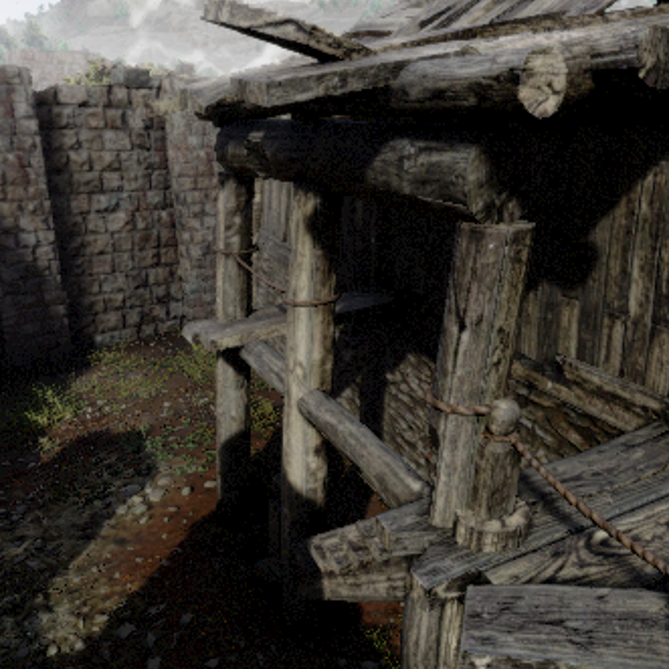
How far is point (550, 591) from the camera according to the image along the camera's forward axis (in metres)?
3.30

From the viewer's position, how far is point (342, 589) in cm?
540

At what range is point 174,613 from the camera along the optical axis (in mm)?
7084

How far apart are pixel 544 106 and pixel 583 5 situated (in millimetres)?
3129

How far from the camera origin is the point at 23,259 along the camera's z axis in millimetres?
13958

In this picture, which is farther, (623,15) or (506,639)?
(623,15)

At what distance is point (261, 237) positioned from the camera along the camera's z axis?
41.9 feet

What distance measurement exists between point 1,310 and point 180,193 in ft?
15.5

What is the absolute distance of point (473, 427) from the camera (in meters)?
3.68

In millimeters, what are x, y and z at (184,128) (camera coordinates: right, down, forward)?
(-3575, -5000, 15369)

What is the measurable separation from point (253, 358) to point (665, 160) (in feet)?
14.2

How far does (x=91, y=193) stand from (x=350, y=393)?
8.56 metres

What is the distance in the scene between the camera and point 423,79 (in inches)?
133

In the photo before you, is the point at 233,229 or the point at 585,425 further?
the point at 233,229

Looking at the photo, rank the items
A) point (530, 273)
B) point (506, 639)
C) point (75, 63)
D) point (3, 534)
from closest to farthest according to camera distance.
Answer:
point (506, 639)
point (530, 273)
point (3, 534)
point (75, 63)

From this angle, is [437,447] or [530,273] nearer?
[437,447]

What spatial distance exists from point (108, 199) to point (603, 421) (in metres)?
12.8

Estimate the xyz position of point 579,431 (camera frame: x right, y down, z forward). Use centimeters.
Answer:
(221, 85, 582)

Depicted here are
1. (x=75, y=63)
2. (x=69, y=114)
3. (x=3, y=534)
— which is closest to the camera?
(x=3, y=534)

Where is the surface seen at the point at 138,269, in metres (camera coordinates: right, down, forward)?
(-4.77, -1.64, 16.01)

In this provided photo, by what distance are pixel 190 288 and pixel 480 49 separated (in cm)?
1409

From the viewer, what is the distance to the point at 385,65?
3573mm

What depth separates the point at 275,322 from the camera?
7.38 meters
